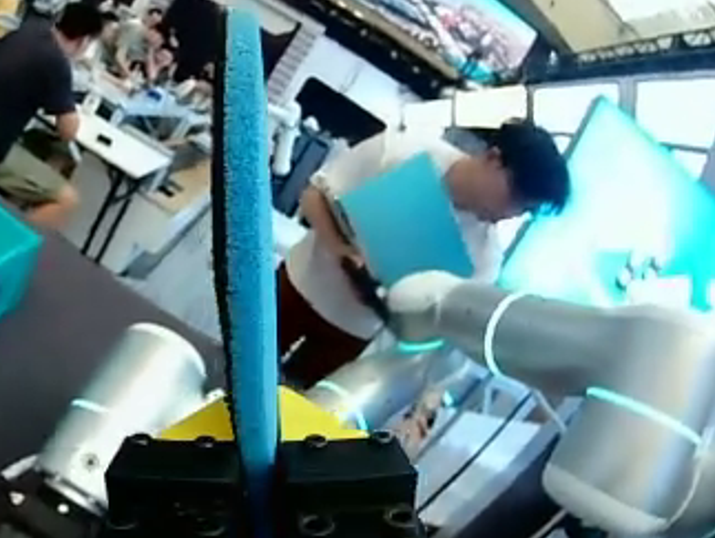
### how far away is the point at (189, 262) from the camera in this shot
119.8 inches

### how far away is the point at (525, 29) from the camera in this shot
228.4 inches

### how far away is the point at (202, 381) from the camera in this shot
17.2 inches

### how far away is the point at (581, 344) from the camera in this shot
15.8 inches

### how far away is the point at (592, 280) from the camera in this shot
50.9 inches

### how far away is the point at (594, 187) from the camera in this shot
49.3 inches

